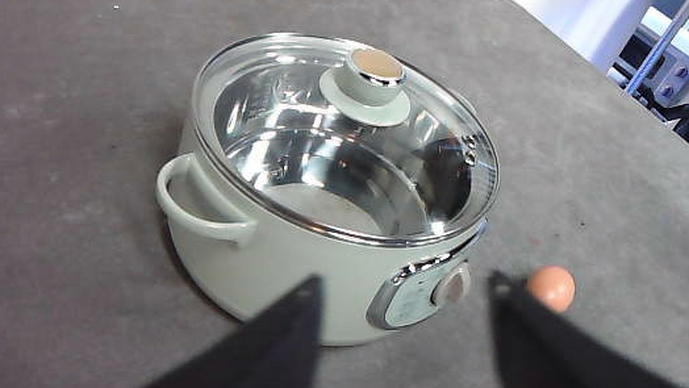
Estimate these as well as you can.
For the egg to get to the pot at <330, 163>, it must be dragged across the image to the left.
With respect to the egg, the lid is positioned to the left in the frame.
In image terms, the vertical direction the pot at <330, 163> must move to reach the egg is down.
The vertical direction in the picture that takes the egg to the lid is up.
